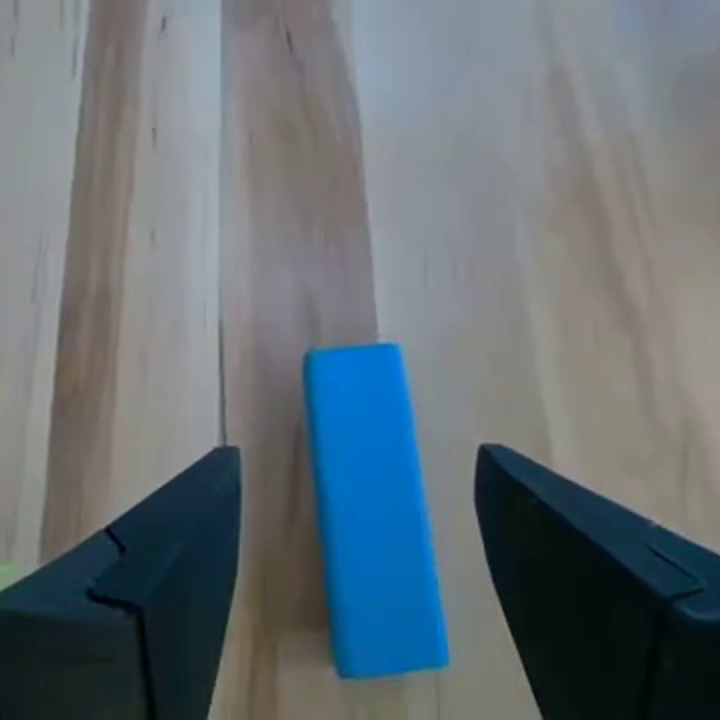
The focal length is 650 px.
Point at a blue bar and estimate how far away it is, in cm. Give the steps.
Pixel: (365, 509)
Opposite edges: (352, 344), (393, 675)
Span in pixels = sqrt((393 - 352)**2 + (675 - 344)**2) = 334 px
Real span ~ 7.5 cm
Distance = focal length * real span / span in pixels = 650 * 7.5 / 334 = 14.6 cm
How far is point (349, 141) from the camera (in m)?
0.199
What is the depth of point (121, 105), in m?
0.201
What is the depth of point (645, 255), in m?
0.190
